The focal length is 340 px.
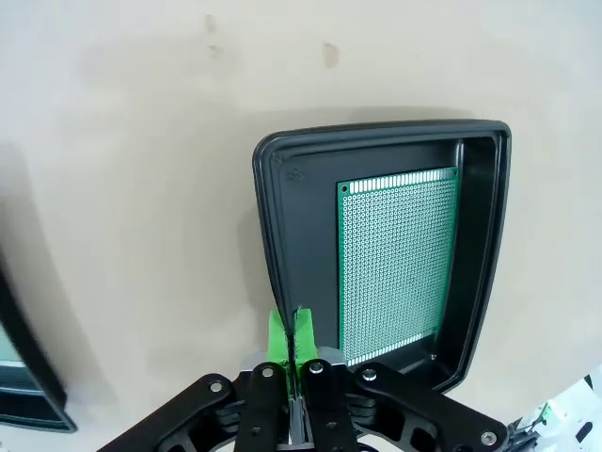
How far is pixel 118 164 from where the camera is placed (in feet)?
0.485

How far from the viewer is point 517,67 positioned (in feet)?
0.550

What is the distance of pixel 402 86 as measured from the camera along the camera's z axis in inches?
6.34

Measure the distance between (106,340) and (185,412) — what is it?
0.132m

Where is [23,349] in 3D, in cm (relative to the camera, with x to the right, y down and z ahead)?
(-16.9, 7.3, 14.8)

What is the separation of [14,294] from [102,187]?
101 mm

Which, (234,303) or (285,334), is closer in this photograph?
(285,334)

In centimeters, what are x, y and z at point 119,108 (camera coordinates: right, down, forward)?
(-8.6, -5.8, 13.9)

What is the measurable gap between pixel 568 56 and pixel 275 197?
245mm

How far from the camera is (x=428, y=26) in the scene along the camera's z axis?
0.151 metres

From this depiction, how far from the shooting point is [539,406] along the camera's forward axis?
0.341 m

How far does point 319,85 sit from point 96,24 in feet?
0.379

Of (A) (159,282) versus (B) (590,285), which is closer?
(A) (159,282)

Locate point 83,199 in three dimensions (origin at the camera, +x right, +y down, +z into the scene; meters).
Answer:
(-0.111, -0.016, 0.149)

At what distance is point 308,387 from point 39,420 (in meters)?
0.226

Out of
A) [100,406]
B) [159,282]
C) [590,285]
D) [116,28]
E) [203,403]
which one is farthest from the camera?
[590,285]

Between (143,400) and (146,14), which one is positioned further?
(143,400)

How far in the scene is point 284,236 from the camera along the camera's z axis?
122mm

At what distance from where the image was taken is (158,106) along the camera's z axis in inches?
5.62

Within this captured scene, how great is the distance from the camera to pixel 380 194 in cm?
15.4

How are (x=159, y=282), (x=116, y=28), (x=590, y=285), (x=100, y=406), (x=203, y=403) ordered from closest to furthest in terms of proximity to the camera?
(x=203, y=403) → (x=116, y=28) → (x=159, y=282) → (x=100, y=406) → (x=590, y=285)

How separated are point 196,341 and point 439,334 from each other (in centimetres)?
15.7

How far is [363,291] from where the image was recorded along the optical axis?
0.569 ft
